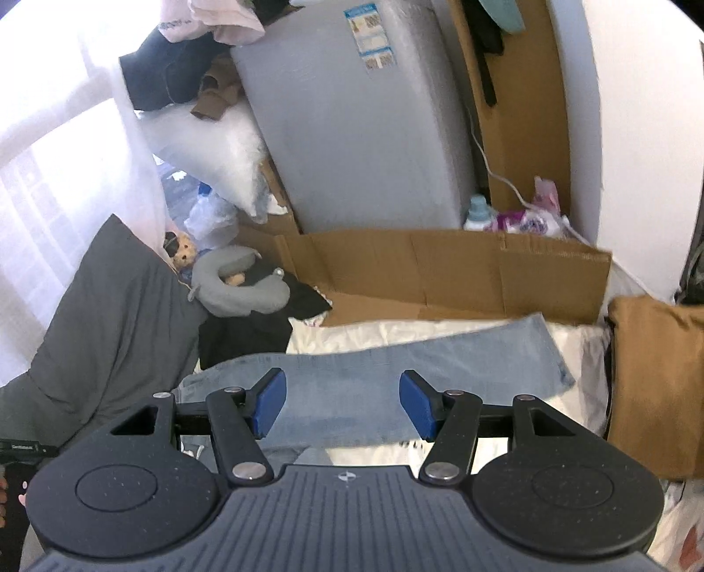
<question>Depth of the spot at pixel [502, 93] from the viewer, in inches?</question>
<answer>24.8 in</answer>
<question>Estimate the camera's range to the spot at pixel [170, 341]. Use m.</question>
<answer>0.770 m</answer>
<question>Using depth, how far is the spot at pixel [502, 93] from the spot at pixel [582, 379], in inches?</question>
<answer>27.2 in</answer>
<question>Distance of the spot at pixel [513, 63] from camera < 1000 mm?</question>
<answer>Yes</answer>
